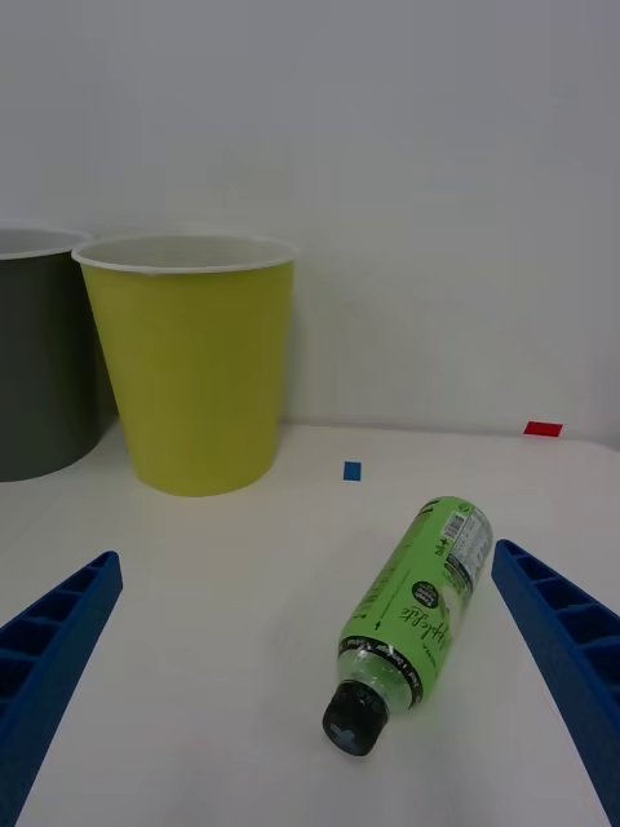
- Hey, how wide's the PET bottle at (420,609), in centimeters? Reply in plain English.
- A gripper closing on the PET bottle at (420,609) needs an opening of about 6.1 centimeters.
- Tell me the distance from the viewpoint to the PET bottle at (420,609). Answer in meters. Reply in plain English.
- From the lens, the PET bottle at (420,609) is about 0.311 meters away.
